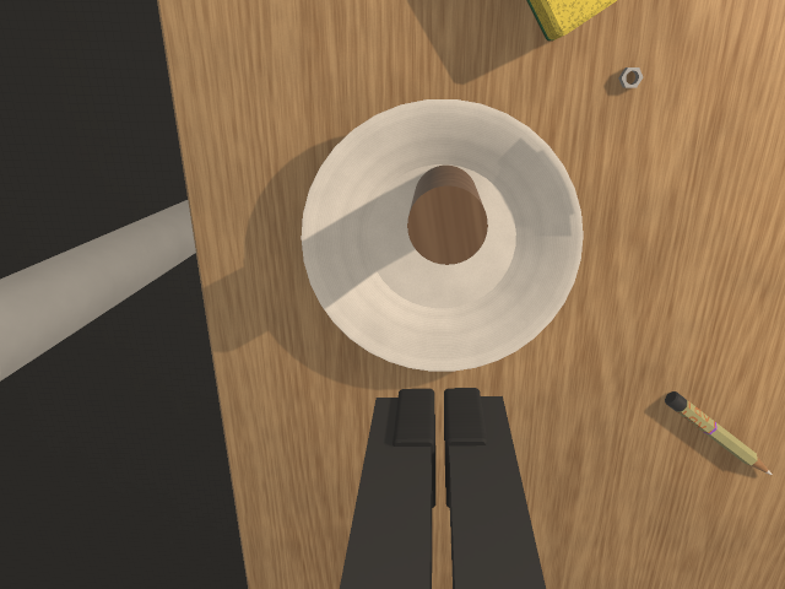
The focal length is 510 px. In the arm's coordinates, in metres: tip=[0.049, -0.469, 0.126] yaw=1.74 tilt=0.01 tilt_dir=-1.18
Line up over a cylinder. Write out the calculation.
Cylinder: pixel (447, 216)
Where the gripper would land: (439, 232)
Offset right in the image ~ 0.004 m
Offset up in the image ~ 0.025 m
Image right, in the arm's axes = (cos(yaw), sin(yaw)) = (cos(1.74), sin(1.74)) = (-0.168, 0.986)
Image up, in the arm's axes = (-sin(yaw), cos(yaw)) = (-0.986, -0.168)
Move = offset right * image right + offset up * image up = 0.004 * (-0.168, 0.986) + 0.025 * (-0.986, -0.168) = (-0.025, 0.000) m
New position = tip + move = (0.049, -0.469) + (-0.025, 0.000) = (0.024, -0.469) m
Distance to move = sqrt((-0.025)**2 + 0.000**2) = 0.025 m
Already lined up (within 0.02 m)? 0.025 >= 0.02, so no
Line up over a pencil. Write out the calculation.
Pencil: pixel (714, 431)
Where the gripper would land: (439, 232)
Offset right in the image ~ 0.178 m
Offset up in the image ~ -0.135 m
Image right, in the arm's axes = (cos(yaw), sin(yaw)) = (cos(1.74), sin(1.74)) = (-0.168, 0.986)
Image up, in the arm's axes = (-sin(yaw), cos(yaw)) = (-0.986, -0.168)
Move = offset right * image right + offset up * image up = 0.178 * (-0.168, 0.986) + (-0.135) * (-0.986, -0.168) = (0.103, 0.198) m
New position = tip + move = (0.049, -0.469) + (0.103, 0.198) = (0.152, -0.271) m
Distance to move = sqrt(0.103**2 + 0.198**2) = 0.223 m
Already lined up (within 0.02 m)? 0.223 >= 0.02, so no
